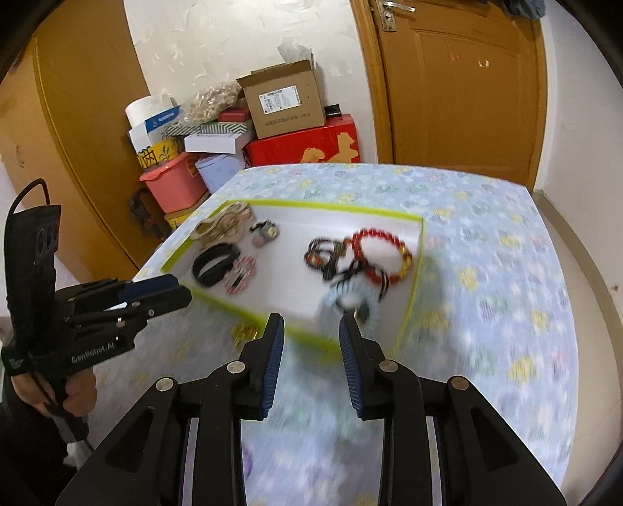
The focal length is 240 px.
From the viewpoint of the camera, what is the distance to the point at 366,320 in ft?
0.61

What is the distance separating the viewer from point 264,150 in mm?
774

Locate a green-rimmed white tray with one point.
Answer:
(405, 310)

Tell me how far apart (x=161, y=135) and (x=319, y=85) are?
635 millimetres

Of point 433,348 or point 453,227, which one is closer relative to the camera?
point 433,348

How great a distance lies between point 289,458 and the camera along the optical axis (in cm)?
12.5

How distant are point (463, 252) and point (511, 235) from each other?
0.08m

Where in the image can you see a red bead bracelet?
(383,253)

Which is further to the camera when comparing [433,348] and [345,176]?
[345,176]

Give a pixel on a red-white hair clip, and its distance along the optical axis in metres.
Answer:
[241,274], 0.260 metres

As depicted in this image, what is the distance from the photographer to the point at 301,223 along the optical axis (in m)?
0.30

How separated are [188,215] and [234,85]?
1.661 feet

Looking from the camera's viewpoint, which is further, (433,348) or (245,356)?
(433,348)

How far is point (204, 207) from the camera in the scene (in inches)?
16.57

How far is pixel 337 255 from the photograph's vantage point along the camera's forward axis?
0.787 feet

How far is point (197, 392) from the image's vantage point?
2.63 inches

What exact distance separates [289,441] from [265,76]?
0.85 metres

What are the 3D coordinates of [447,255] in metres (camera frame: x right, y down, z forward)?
(0.142, -0.006, 0.217)

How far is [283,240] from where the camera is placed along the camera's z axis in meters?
0.29

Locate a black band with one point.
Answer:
[214,262]

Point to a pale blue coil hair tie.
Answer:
[350, 296]

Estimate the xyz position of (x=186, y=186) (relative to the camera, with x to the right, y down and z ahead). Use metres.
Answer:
(-0.467, -0.285, 0.798)
